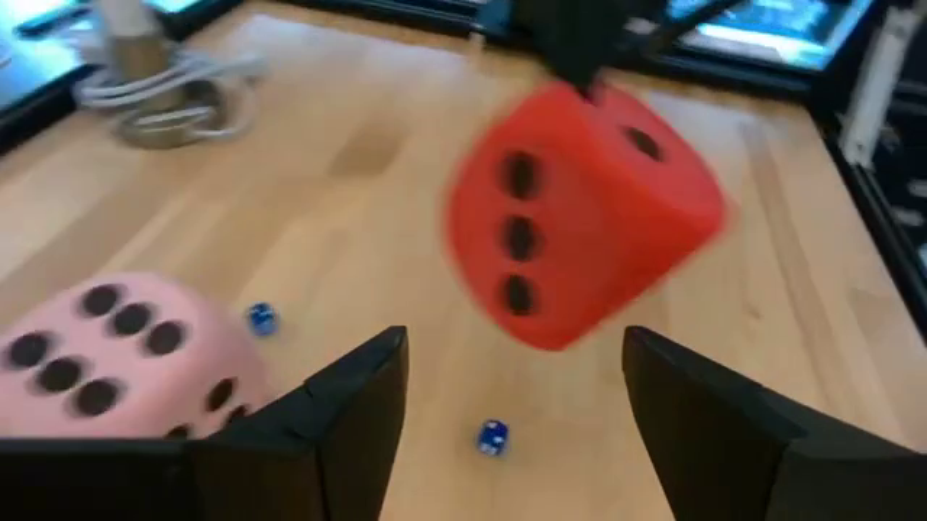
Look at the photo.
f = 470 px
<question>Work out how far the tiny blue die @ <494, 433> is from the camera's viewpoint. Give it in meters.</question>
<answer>0.267</answer>
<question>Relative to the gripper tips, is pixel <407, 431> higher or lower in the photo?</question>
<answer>lower</answer>
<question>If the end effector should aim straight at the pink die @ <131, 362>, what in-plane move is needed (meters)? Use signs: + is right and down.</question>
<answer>[-0.149, 0.047]</answer>
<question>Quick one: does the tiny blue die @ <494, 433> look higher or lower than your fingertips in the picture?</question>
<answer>lower</answer>
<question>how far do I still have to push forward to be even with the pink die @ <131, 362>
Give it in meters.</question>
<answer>0.069</answer>
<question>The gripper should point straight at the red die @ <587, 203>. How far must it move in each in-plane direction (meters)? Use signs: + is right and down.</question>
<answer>[0.032, -0.019]</answer>
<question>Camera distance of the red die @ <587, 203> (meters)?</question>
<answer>0.166</answer>
